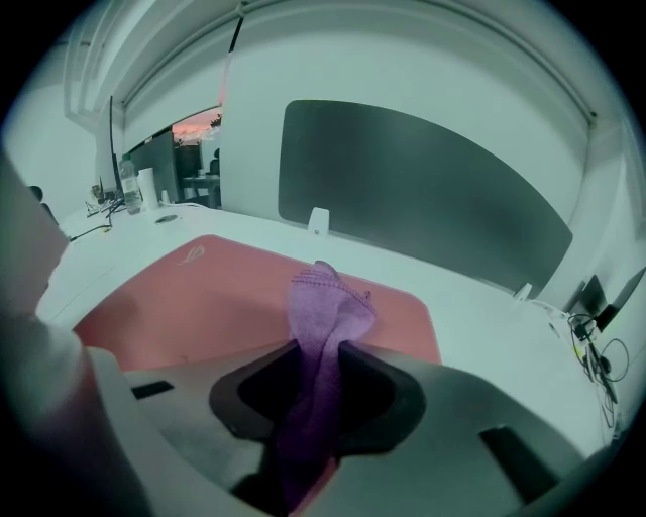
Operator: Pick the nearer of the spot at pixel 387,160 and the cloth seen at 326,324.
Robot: cloth seen at 326,324
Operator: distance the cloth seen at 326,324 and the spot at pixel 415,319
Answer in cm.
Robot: 13.0
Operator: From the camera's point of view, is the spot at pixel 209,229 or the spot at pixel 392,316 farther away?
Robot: spot at pixel 209,229
